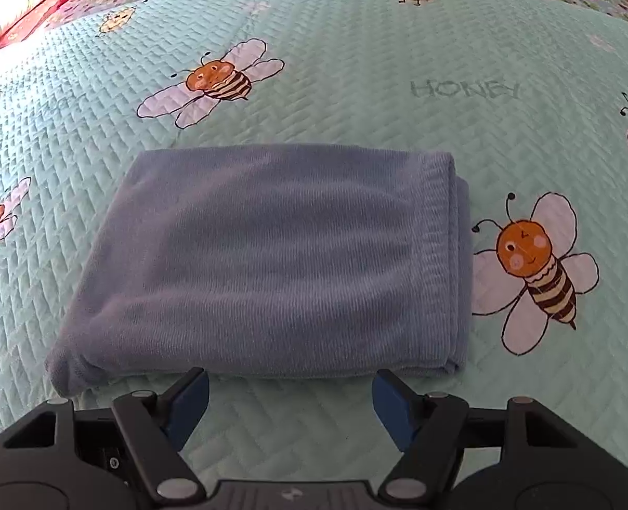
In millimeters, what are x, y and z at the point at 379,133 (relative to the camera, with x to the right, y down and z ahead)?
(58, -107, 328)

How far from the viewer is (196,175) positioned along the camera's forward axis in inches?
10.98

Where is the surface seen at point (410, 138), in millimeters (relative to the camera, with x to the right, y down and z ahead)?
(84, -102, 321)

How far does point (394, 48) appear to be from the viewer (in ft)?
1.336

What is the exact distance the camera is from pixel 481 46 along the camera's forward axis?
1.326 ft

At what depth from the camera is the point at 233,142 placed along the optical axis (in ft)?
1.123

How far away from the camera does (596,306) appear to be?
22.4cm

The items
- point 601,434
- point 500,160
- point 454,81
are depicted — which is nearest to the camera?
point 601,434

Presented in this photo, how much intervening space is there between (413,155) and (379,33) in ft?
0.886

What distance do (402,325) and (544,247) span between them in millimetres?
140

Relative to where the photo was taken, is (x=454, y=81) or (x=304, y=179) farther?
(x=454, y=81)

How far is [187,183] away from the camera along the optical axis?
0.277 m

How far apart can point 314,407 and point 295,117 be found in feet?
0.844

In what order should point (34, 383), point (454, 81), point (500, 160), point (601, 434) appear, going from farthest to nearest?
1. point (454, 81)
2. point (500, 160)
3. point (34, 383)
4. point (601, 434)

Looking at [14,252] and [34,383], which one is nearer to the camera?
[34,383]

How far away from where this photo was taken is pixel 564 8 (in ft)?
1.603

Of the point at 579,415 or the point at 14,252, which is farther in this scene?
the point at 14,252

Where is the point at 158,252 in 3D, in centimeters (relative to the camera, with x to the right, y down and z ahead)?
(-10.5, -0.3, 24.8)

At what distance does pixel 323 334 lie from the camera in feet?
0.678

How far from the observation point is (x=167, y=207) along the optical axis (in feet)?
0.881

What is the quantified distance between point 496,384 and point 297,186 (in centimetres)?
18.0

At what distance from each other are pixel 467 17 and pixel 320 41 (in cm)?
22.9

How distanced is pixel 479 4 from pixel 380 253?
0.523 metres
